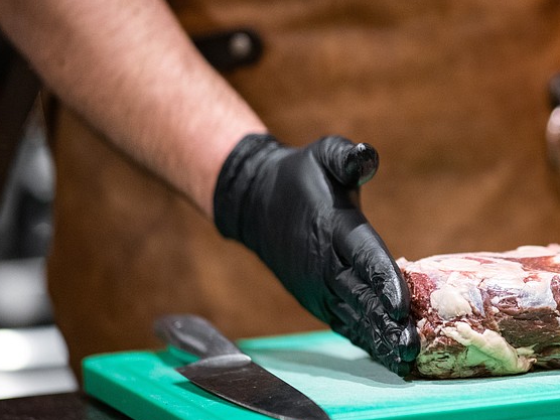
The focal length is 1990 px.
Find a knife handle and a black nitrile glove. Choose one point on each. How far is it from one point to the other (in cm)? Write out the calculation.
Knife handle: at (194, 335), depth ≈ 127.5 cm
Black nitrile glove: at (320, 238), depth ≈ 124.5 cm
Offset across the image ≈ 10.5 cm
Depth offset = 127.5 - 124.5 = 3.0 cm
Straight-line distance = √(offset across the image² + depth offset²) = √(10.5² + 3.0²) = 10.9 cm
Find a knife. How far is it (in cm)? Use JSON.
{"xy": [235, 371], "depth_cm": 120.2}
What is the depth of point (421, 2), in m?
1.600
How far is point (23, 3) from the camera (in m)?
1.452
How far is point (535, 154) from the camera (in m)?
1.667
